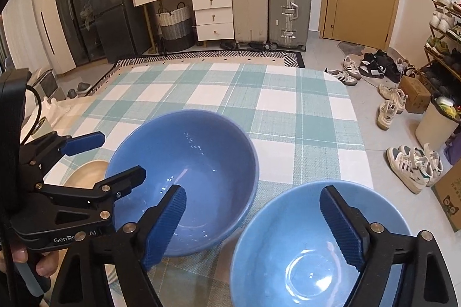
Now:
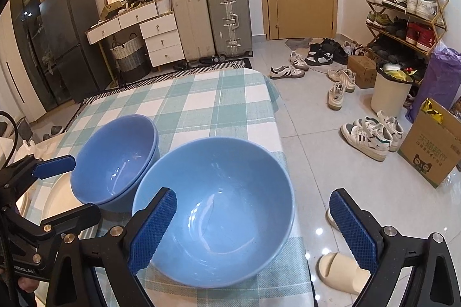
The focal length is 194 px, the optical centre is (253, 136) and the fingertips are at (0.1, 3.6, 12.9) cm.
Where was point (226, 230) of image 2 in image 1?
[315, 279]
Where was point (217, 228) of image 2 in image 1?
[305, 277]
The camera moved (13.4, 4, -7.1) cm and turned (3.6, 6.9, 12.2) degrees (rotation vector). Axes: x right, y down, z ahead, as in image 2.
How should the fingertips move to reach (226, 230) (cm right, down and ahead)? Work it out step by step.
In image 1: (315, 279)
Lens distortion: too large to triangulate
Depth ≈ 24.5 cm
Right of the camera ≈ -3.6 cm
Down from the camera ≈ 13.0 cm
Offset = (right, down, depth) - fingertips = (-3.6, 13.0, 24.5) - (0.1, 3.6, 12.9) = (-3.7, 9.4, 11.6) cm
Would closing now pinch that exact spot? no
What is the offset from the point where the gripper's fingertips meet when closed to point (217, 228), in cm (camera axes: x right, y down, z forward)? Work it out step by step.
In image 1: (305, 277)
Lens distortion: too large to triangulate
Depth ≈ 24.8 cm
Right of the camera ≈ -5.0 cm
Down from the camera ≈ 12.9 cm
Offset = (right, down, depth) - fingertips = (-5.0, 12.9, 24.8) - (0.1, 3.6, 12.9) = (-5.1, 9.3, 11.9) cm
Would closing now pinch that exact spot? no
